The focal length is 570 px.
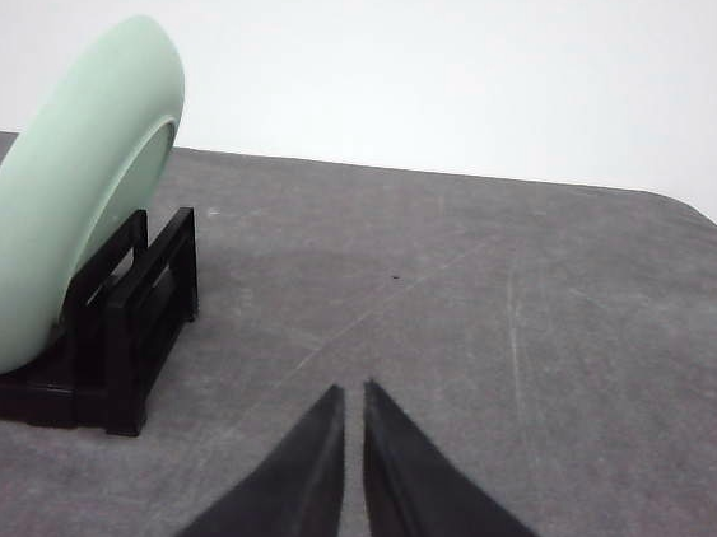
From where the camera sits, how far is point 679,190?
2.453 ft

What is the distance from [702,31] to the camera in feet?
2.162

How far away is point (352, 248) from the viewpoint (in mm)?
512

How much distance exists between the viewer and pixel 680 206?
2.333ft

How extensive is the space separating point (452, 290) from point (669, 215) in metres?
0.367

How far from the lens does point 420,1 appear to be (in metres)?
0.647

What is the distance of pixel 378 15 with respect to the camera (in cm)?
65.4

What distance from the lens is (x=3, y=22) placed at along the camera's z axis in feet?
2.151

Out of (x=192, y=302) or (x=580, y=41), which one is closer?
(x=192, y=302)

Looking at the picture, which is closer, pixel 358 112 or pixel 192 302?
pixel 192 302

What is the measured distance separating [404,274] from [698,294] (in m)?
0.255

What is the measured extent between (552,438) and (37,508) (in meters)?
0.257

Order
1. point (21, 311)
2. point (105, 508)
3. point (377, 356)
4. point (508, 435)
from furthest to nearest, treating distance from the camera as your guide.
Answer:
point (377, 356) → point (508, 435) → point (105, 508) → point (21, 311)

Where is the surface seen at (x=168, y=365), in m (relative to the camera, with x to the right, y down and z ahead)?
(-0.113, 0.058, 0.342)

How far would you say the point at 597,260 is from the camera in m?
0.542

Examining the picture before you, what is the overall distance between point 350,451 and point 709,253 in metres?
0.470

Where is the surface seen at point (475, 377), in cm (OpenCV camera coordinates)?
(7.4, 6.9, 36.3)

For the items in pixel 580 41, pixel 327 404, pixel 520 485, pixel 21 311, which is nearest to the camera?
pixel 327 404

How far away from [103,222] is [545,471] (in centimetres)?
25.4

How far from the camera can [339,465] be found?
0.337 feet

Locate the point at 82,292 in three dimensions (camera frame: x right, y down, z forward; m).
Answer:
(-0.126, 0.011, 0.263)

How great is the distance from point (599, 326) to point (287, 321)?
233 millimetres

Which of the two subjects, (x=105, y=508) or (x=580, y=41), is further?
(x=580, y=41)
